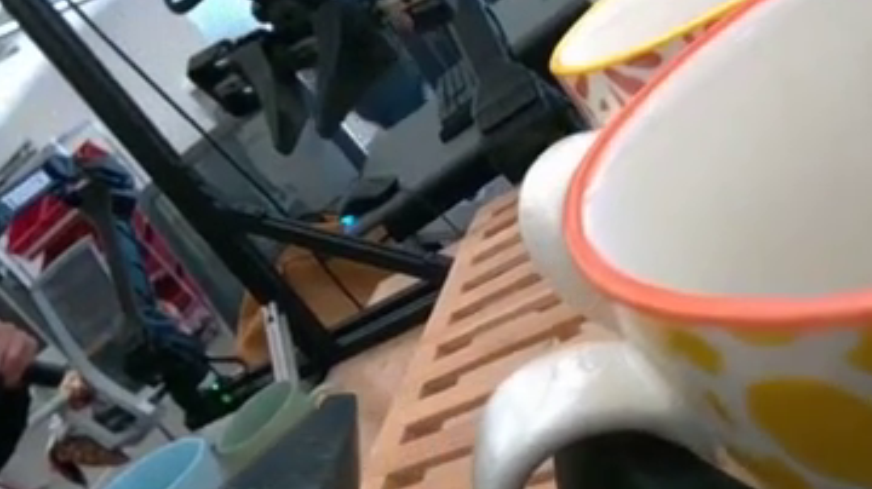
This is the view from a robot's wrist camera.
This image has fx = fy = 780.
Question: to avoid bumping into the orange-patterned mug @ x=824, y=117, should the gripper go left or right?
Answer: left

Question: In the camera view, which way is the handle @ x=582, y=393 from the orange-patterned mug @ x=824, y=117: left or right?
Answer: left

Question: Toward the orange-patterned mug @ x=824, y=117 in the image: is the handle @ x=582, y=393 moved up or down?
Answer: up

